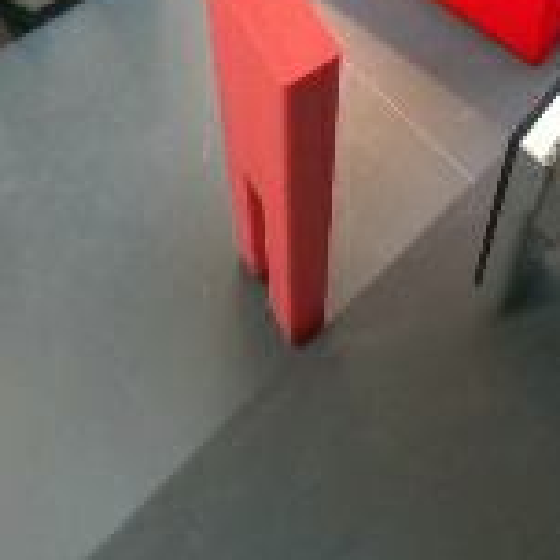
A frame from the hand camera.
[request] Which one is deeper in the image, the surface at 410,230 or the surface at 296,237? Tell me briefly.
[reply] The surface at 410,230, I'd say.
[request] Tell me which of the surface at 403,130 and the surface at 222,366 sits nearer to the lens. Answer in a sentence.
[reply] That's the surface at 222,366.
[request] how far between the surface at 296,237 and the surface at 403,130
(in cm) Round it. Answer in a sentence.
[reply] They're about 11 centimeters apart.
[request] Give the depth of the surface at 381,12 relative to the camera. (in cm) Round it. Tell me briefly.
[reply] Looks like 28 centimeters.
